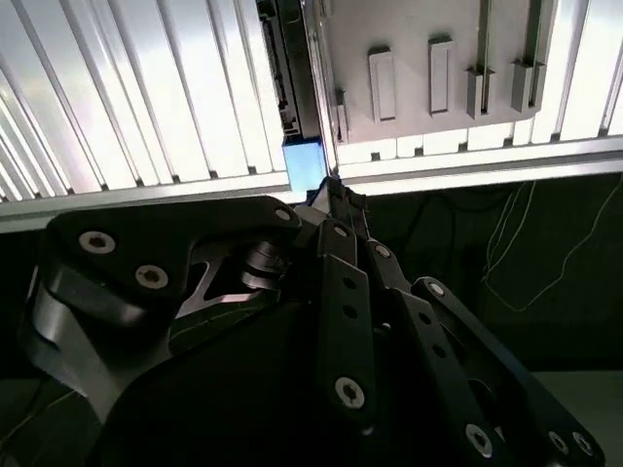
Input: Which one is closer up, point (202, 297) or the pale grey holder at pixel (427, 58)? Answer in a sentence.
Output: In this photo, of point (202, 297) and the pale grey holder at pixel (427, 58), the one closer to the camera is point (202, 297).
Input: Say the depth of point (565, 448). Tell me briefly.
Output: Point (565, 448) lies at roughly 7.9 cm from the camera.
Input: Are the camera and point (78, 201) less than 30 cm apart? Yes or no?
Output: no
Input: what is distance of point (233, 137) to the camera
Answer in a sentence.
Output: From where the picture was taken, point (233, 137) is about 36.1 cm away.
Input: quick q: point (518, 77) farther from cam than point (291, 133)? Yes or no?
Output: yes
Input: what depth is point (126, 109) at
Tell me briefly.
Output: Along the camera's viewing axis, point (126, 109) is 35.2 cm out.
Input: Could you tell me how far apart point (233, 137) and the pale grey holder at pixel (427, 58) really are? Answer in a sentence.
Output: From point (233, 137) to the pale grey holder at pixel (427, 58) it is 18.2 cm.
